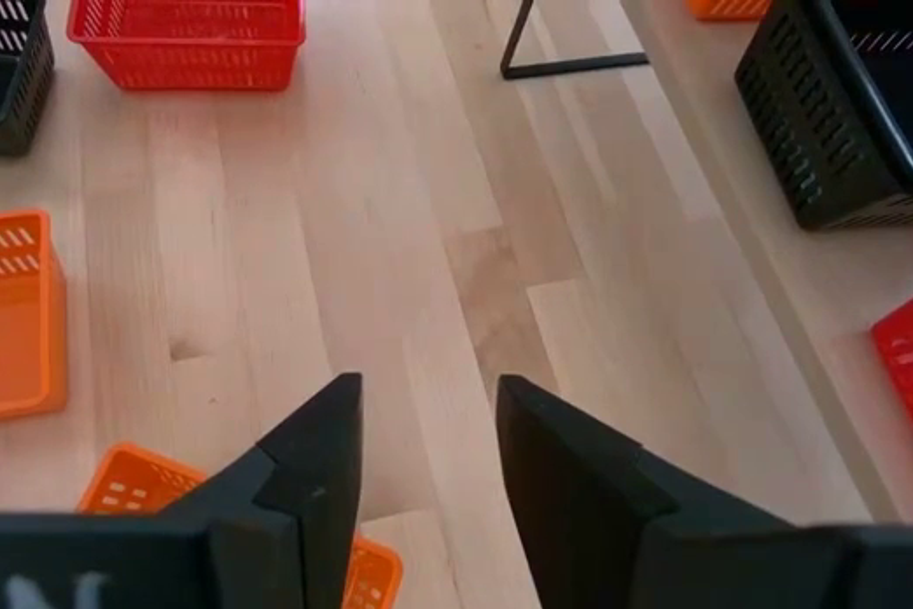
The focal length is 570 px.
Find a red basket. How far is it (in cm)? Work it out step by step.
Pixel: (167, 44)
Edges: (84, 45), (298, 45)
Apparent size = 298 - 84 = 214 px
True size ≈ 14.1 cm
Distance = focal length · true size / apparent size = 570 · 14.1 / 214 = 37.6 cm
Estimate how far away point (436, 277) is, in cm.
39.0
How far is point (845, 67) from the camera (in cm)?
20.4
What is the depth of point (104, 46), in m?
0.38
